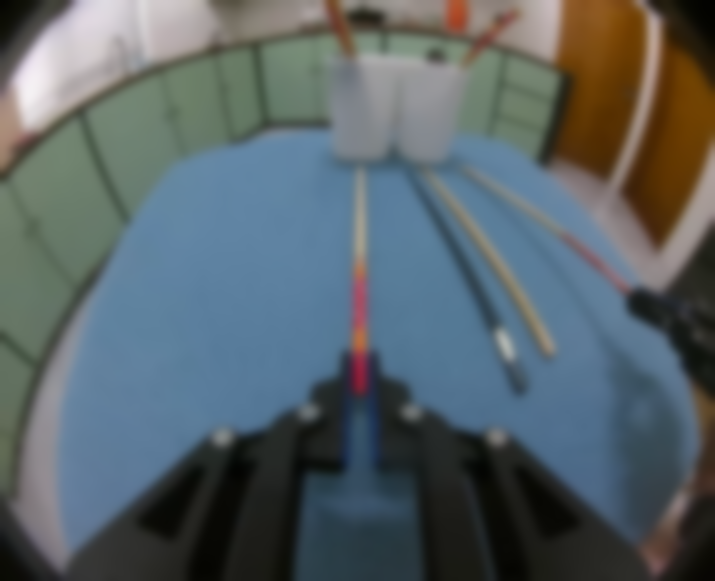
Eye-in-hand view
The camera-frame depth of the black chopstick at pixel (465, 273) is 18 cm.
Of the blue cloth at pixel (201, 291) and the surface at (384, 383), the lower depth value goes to the surface at (384, 383).
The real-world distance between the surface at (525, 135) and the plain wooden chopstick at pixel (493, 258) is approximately 180 cm.
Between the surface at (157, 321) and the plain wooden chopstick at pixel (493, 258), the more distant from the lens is the plain wooden chopstick at pixel (493, 258).
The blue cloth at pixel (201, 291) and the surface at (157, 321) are 4 cm apart.
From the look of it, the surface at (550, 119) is 115 cm from the camera.
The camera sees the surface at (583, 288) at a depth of 18 cm.
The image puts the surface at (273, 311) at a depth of 16 cm.
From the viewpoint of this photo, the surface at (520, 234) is 21 cm away.
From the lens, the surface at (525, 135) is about 132 cm away.
